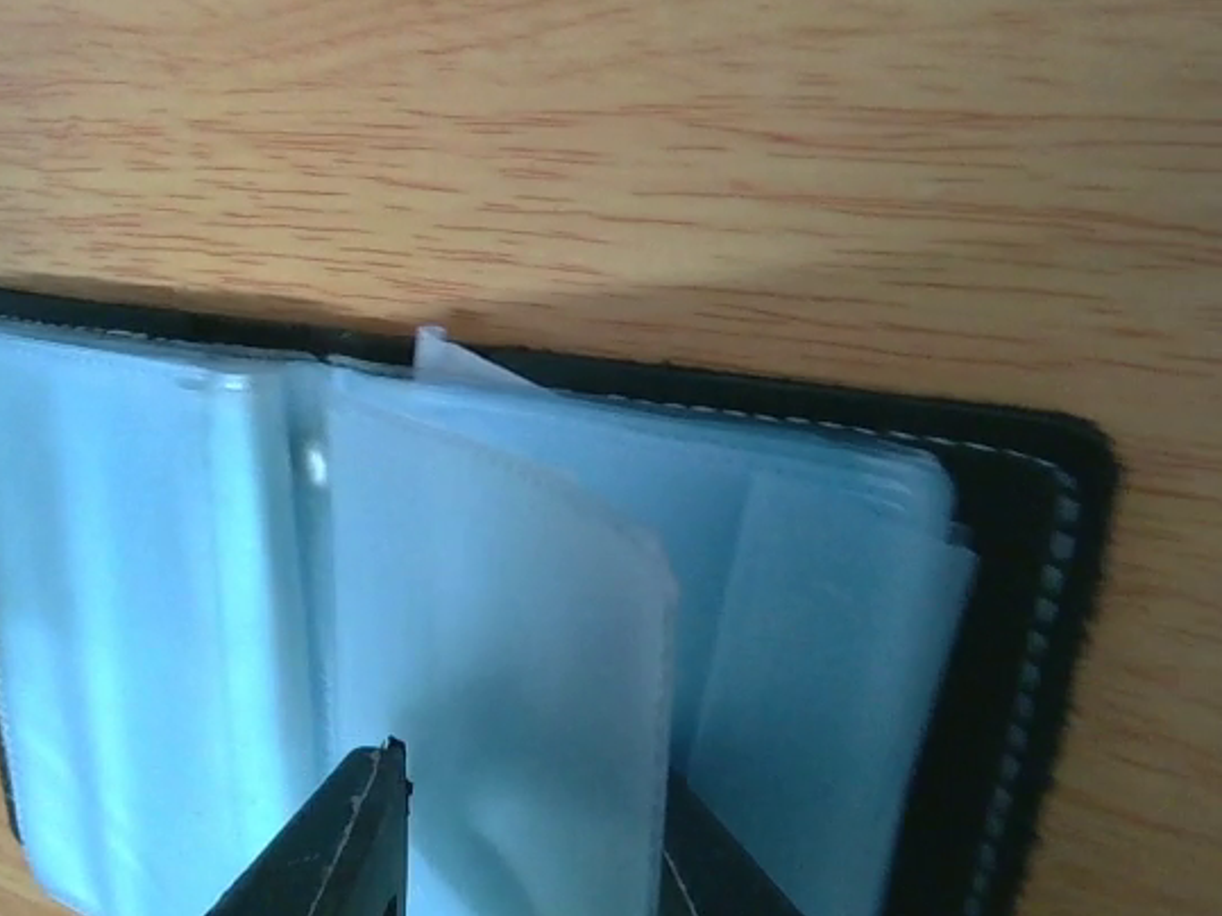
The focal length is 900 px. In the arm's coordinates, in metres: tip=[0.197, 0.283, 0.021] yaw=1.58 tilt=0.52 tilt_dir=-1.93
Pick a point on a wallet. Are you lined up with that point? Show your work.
Wallet: at (250, 552)
Going straight down, the gripper lands at: (504, 794)
Gap right in the picture ≈ -0.035 m
Gap up in the picture ≈ 0.021 m
Picture right, in the arm's axes = (cos(yaw), sin(yaw)) = (cos(1.58), sin(1.58)) = (-0.009, 1.000)
Picture up, in the arm's axes = (-sin(yaw), cos(yaw)) = (-1.000, -0.009)
Move = gap right * picture right + gap up * picture up = -0.035 * (-0.009, 1.000) + 0.021 * (-1.000, -0.009) = (-0.021, -0.035) m
Goal = tip + move = (0.197, 0.283) + (-0.021, -0.035) = (0.176, 0.248) m
Length of the move = sqrt((-0.021)^2 + (-0.035)^2) = 0.041 m
Lined up (within 0.02 m)? 0.041 >= 0.02, so no
